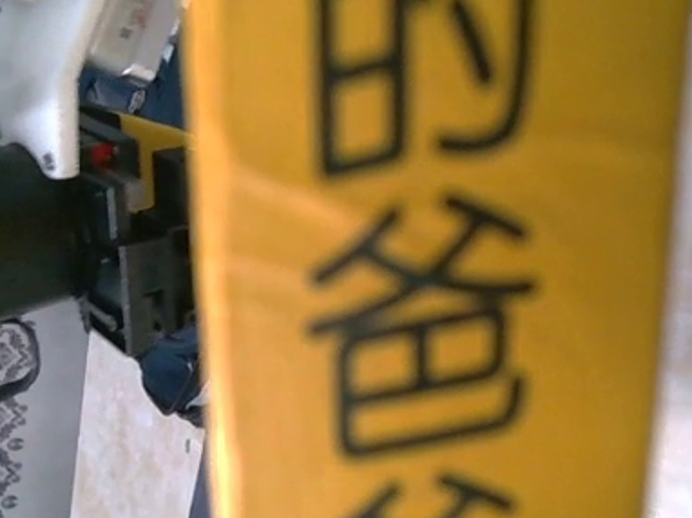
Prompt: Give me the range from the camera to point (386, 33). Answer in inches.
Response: about 1.8 in

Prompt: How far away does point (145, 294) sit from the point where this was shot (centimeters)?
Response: about 24.1 cm

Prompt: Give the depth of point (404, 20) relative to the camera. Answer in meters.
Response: about 0.047 m

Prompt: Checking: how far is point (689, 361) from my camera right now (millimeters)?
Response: about 219 mm

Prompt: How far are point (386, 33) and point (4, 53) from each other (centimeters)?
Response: about 22.9 cm

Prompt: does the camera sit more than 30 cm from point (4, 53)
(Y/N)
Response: N

